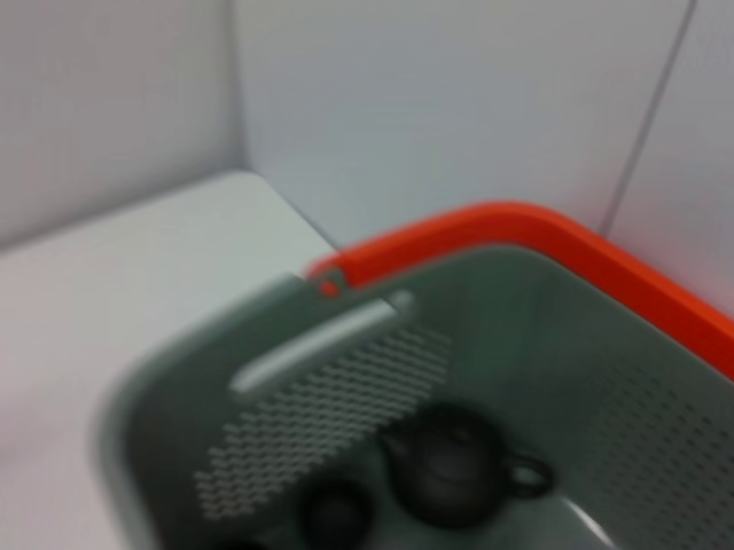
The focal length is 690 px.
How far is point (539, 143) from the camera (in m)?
0.391
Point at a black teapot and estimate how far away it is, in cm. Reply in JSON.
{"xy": [454, 472], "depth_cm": 41.2}
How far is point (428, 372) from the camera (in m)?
0.445
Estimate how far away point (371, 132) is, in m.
0.517
